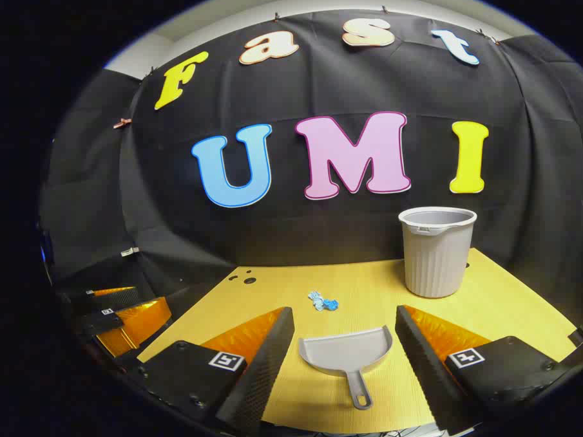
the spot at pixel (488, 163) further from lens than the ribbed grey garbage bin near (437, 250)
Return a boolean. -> True
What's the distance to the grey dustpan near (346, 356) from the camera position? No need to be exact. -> About 32 centimetres
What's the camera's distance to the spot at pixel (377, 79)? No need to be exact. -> About 49 centimetres
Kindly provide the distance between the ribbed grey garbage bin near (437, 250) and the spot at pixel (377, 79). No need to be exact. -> About 63 centimetres
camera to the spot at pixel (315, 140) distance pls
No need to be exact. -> About 62 centimetres
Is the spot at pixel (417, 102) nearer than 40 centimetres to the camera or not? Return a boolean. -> False
